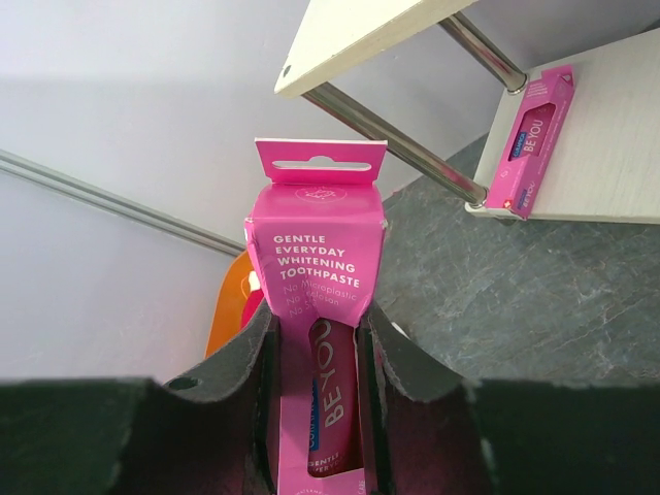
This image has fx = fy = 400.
how far away is the surface at (127, 362) from the camera in this shot
Answer: 76.8 cm
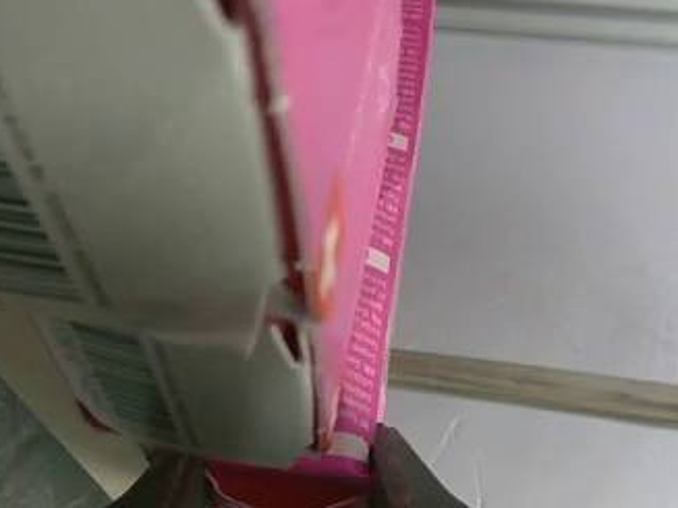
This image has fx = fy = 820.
how far away is the surface at (604, 403) from the camera in this shot
Answer: 45.8 cm
